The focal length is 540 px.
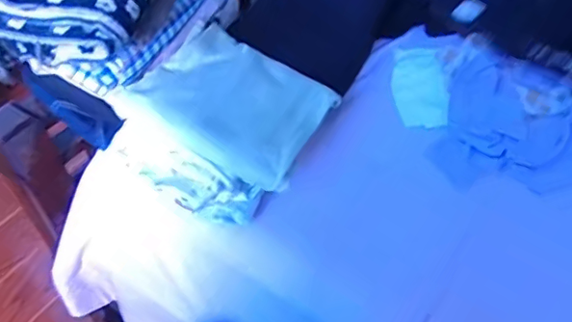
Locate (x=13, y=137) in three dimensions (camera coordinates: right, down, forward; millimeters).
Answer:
(-373, -32, 741)

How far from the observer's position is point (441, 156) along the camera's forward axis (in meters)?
0.724

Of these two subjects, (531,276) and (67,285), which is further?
(67,285)

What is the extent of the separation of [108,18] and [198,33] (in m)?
0.173

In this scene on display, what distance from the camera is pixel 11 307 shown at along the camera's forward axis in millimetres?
1256

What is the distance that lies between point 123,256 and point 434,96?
55.1 cm

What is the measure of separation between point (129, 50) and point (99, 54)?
6.2 centimetres

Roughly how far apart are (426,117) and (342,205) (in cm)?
19.7

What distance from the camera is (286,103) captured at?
0.664 meters

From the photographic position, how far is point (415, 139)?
0.744m

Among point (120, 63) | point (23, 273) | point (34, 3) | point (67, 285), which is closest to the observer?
point (34, 3)

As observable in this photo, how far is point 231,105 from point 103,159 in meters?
0.267

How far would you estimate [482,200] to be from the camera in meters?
0.681

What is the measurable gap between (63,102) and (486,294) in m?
0.606

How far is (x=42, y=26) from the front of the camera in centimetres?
55.7

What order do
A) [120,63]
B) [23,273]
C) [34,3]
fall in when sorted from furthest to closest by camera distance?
[23,273], [120,63], [34,3]

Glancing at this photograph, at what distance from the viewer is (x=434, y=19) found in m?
0.914

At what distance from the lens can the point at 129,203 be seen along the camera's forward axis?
2.780 feet

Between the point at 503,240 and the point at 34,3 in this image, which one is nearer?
the point at 34,3

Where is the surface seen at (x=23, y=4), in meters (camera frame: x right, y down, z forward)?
(-0.268, -0.160, 0.551)

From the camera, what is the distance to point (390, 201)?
68.1 centimetres

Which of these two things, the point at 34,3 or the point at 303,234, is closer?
the point at 34,3

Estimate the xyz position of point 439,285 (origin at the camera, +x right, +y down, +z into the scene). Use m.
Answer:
(0.177, 0.144, 0.623)
